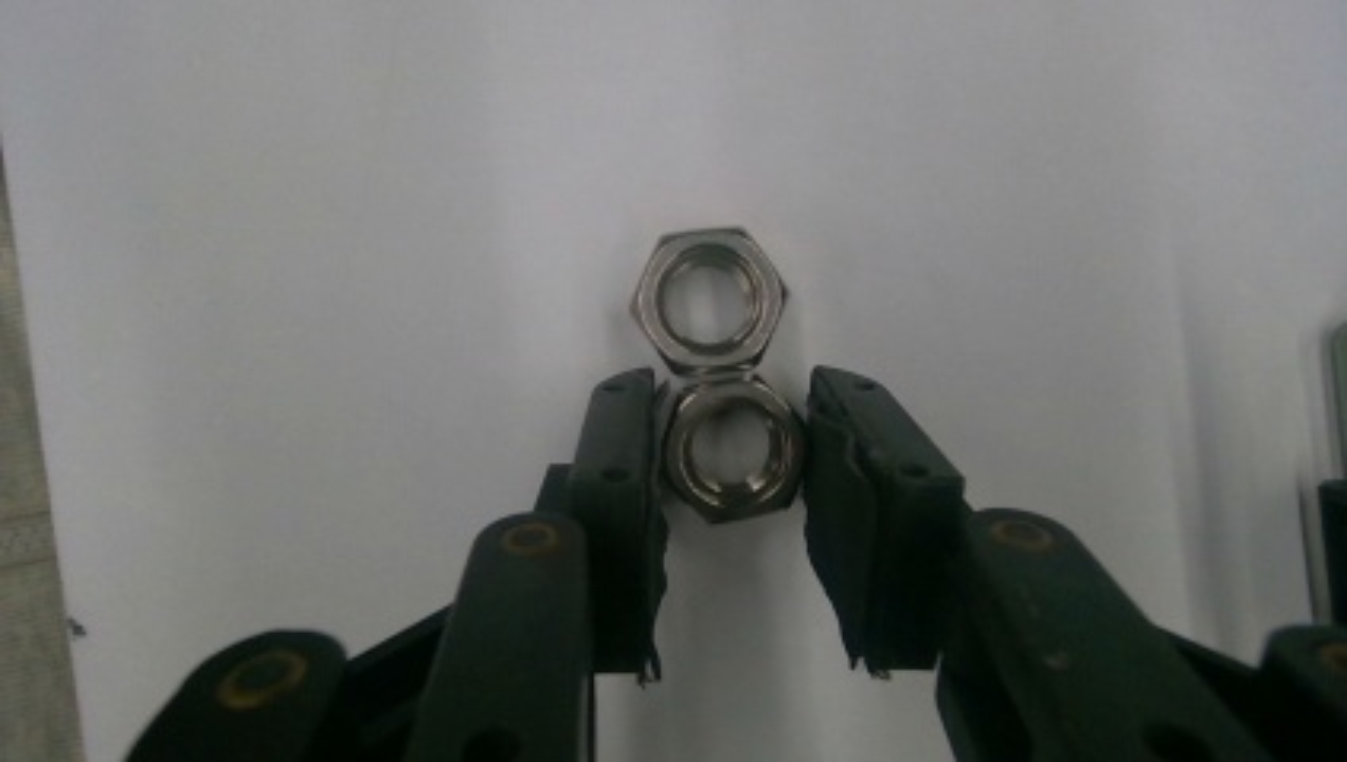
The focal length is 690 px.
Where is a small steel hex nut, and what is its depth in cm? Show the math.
Pixel: (725, 249)
Edges: (633, 303), (783, 303)
Size in pixels = 783 - 633 = 150 px
Actual size ≈ 1.9 cm
Depth = focal length * actual size / size in pixels = 690 * 1.9 / 150 = 8.7 cm
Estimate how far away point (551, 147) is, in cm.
11.0
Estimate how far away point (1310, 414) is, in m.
0.111
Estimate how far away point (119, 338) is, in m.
0.111
